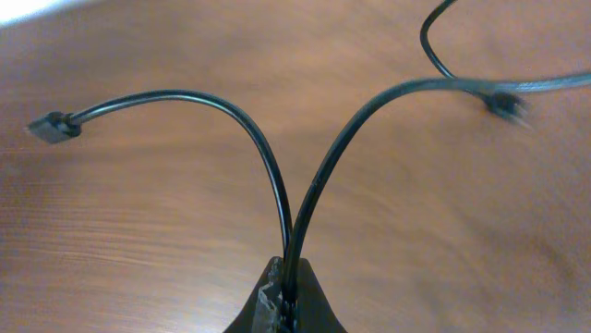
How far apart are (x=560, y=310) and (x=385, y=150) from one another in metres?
0.134

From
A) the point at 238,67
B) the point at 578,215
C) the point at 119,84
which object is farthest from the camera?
the point at 119,84

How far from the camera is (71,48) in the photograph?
11.70 inches

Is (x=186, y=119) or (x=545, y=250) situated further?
(x=186, y=119)

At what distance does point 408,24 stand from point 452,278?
0.170 meters

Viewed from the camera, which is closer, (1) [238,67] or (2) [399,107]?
(2) [399,107]

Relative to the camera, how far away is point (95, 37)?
28.9 cm

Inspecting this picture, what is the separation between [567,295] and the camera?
16.9 centimetres

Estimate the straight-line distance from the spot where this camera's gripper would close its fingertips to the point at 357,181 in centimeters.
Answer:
12.3

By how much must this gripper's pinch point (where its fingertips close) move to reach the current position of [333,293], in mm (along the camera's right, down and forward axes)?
(27, 54, 112)

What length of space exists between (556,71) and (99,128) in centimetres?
35.6

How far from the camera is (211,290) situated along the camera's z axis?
0.235 meters

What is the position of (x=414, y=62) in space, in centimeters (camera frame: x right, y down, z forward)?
(8.0, -7.0, 20.1)

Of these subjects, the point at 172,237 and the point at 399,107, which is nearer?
the point at 399,107

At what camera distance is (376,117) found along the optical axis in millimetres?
206

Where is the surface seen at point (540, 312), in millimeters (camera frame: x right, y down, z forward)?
(142, 84, 173)

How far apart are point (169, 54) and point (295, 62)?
117 millimetres

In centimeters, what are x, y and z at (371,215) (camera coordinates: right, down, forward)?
(5.1, 3.3, 20.3)

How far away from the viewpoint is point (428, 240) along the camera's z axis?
7.57 inches

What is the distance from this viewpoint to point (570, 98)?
17.4cm

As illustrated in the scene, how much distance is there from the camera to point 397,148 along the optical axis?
20.1cm

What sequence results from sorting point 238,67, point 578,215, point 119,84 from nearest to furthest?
point 578,215 → point 238,67 → point 119,84

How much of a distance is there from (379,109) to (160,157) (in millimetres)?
184

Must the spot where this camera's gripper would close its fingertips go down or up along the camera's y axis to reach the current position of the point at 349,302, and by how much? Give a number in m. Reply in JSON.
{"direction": "down", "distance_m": 0.058}

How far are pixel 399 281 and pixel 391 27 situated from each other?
172 mm

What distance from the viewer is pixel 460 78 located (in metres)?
0.192

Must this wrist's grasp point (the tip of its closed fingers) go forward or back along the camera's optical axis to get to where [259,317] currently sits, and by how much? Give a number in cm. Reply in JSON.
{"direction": "back", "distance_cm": 3.5}
